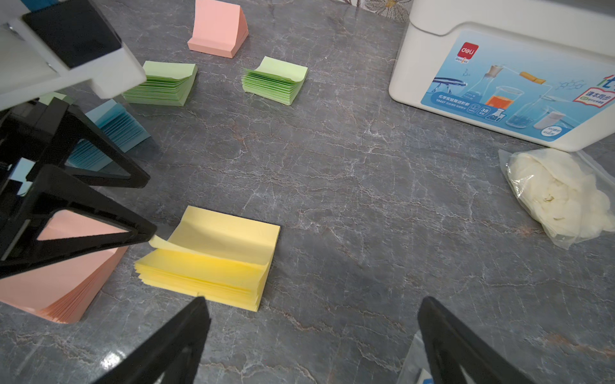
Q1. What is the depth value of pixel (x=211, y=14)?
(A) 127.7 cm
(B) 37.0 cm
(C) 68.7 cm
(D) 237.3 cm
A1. B

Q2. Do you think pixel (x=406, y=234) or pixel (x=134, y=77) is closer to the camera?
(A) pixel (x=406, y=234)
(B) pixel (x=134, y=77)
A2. B

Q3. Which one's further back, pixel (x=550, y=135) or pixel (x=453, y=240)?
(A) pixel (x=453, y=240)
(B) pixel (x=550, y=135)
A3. B

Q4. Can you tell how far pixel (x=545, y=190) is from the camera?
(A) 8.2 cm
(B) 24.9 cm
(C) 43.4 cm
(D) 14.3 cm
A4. B

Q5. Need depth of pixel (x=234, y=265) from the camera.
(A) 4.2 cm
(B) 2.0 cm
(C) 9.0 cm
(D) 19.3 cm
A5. D

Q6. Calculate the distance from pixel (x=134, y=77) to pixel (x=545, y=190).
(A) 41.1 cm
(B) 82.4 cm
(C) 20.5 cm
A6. A

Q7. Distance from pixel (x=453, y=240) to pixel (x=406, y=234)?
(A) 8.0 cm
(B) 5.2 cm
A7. B

